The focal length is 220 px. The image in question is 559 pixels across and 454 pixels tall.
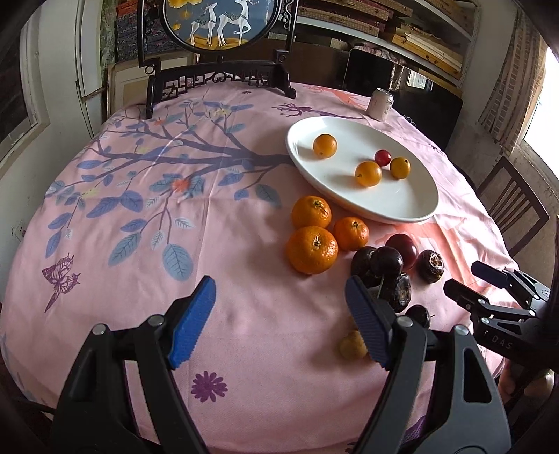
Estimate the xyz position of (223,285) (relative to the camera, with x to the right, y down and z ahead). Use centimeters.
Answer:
(-4.9, 5.5, 17.5)

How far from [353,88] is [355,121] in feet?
2.727

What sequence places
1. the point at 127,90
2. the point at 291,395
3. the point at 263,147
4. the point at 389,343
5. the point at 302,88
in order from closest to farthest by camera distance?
the point at 389,343 < the point at 291,395 < the point at 263,147 < the point at 302,88 < the point at 127,90

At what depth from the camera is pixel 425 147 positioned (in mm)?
447

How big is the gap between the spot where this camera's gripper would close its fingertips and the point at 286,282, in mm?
59

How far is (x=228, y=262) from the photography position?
0.623ft

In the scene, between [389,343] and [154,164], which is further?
[154,164]

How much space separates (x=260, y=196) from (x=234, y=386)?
0.198 m

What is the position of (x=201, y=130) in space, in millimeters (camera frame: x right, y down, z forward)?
(-138, -161, 339)

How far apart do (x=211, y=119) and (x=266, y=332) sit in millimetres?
376

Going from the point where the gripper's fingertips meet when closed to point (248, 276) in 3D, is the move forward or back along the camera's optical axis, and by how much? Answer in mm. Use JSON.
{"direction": "forward", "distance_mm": 54}

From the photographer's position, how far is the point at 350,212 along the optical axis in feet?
0.824

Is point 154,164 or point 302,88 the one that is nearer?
point 154,164

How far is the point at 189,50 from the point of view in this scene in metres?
0.348

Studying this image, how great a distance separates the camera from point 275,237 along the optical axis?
21.5cm

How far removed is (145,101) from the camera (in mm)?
424

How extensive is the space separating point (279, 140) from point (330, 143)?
0.087m

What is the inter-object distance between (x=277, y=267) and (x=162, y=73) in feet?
1.671

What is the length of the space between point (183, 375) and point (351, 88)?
1386 millimetres

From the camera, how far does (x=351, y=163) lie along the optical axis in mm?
319

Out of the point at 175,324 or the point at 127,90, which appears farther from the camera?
the point at 127,90

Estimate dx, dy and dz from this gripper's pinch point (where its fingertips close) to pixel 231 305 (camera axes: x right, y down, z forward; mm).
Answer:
(-40, 34, 35)

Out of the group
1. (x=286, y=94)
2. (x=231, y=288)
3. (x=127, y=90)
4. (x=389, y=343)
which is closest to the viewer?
(x=389, y=343)

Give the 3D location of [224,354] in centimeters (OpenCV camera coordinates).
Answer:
(-4.1, 10.1, 13.6)

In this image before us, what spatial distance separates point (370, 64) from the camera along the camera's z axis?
36.03 inches

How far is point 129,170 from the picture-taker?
0.838 ft

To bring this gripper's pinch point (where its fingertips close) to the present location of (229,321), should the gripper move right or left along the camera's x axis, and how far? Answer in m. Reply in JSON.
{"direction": "left", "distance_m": 0.040}
